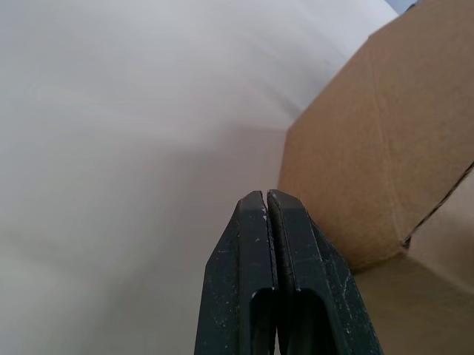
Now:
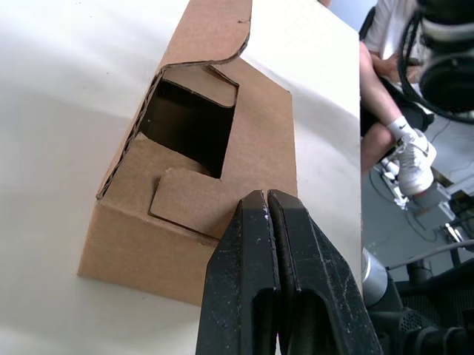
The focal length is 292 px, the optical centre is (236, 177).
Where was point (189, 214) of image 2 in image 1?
out of view
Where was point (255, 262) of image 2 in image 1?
on the gripper
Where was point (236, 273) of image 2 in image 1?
on the gripper
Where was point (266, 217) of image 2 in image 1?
on the gripper
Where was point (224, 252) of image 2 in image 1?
on the gripper
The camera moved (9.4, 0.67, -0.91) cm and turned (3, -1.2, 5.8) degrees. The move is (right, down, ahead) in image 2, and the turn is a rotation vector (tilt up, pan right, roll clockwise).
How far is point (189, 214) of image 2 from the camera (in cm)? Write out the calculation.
Match in image 1: out of view, so can't triangulate
Depth by eye ≈ 8.8 cm
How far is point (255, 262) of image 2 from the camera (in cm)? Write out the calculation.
Match in image 1: it moves with the camera, so can't triangulate
Depth by eye ≈ 6.2 cm
